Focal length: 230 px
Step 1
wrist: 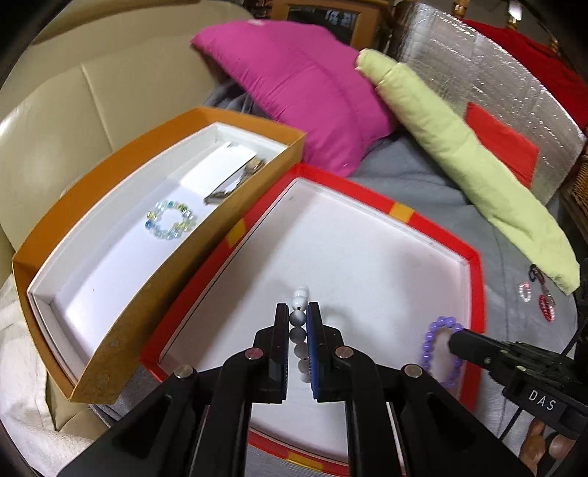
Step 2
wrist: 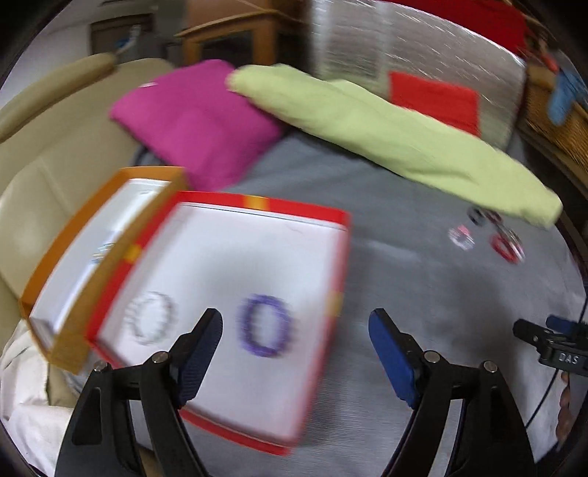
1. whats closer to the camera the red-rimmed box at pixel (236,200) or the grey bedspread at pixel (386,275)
grey bedspread
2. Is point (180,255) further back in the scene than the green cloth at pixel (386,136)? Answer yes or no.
no
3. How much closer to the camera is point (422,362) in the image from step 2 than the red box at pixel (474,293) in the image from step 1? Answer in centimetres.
13.5
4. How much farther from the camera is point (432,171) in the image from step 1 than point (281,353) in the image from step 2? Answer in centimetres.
19.9
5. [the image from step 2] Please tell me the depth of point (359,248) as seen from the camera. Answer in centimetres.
28.2
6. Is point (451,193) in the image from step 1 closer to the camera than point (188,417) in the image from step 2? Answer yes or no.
no
